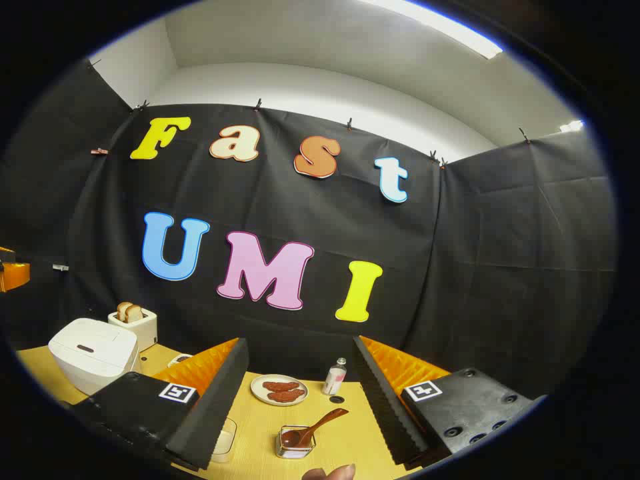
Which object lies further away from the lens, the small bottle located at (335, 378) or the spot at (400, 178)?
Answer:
The spot at (400, 178) is the more distant one.
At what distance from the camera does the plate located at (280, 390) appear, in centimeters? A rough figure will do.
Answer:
It's about 55 cm away.
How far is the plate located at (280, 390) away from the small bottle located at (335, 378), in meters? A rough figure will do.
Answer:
0.20 m or so.
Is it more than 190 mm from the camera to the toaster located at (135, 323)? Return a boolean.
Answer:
true
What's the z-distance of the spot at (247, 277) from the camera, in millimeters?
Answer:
Maybe 794 mm.
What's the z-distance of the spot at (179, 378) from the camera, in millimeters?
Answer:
Close to 66 mm.
